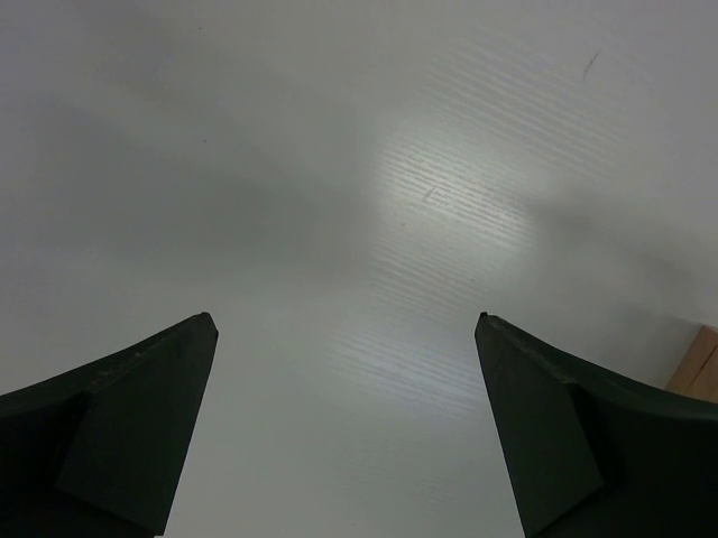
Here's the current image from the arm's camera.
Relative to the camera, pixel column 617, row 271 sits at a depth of 28 centimeters.
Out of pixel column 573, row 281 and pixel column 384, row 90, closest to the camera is pixel column 384, row 90.
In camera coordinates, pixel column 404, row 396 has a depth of 29 centimeters.
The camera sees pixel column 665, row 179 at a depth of 26 centimeters.
